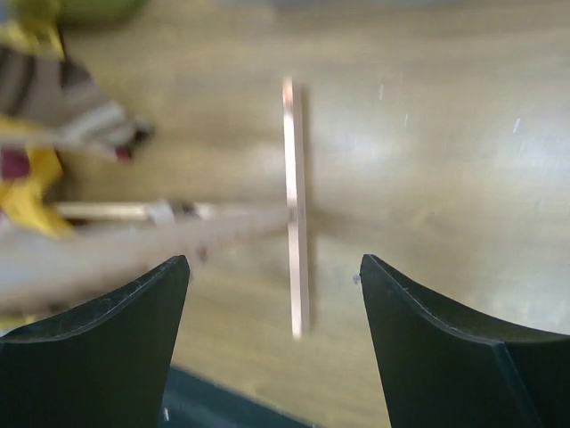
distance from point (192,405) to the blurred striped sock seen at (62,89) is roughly 43.4 cm
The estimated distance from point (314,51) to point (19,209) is 47.1 cm.
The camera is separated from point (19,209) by 50.4 cm.
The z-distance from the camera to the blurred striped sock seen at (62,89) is 36.7 cm.
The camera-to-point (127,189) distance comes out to 50.9 cm.
